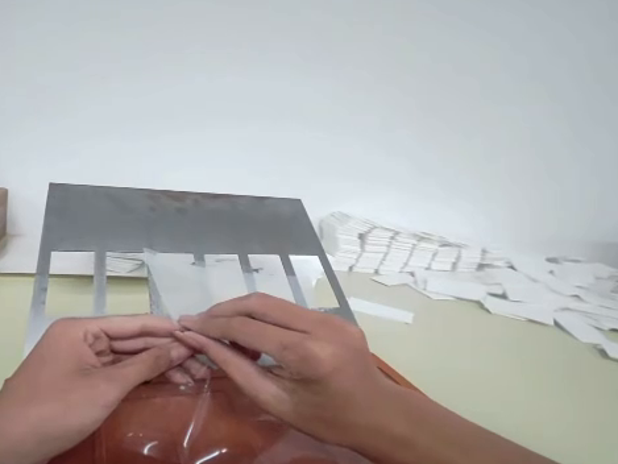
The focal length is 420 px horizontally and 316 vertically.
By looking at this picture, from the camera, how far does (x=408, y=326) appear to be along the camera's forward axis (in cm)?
54.4

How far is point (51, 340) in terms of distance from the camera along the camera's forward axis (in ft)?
0.672

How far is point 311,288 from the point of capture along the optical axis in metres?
0.420

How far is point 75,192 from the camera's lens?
0.364 meters

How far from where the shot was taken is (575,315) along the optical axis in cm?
65.7

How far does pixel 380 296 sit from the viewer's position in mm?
626

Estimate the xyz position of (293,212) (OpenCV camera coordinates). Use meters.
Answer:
(-0.021, -0.031, 0.487)

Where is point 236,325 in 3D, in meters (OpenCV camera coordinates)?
(-0.040, 0.067, 0.222)

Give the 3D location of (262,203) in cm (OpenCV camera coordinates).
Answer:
(-5.5, -4.3, 47.3)

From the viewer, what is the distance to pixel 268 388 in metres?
0.225

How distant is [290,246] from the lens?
0.447 meters

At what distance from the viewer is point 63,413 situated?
180 millimetres
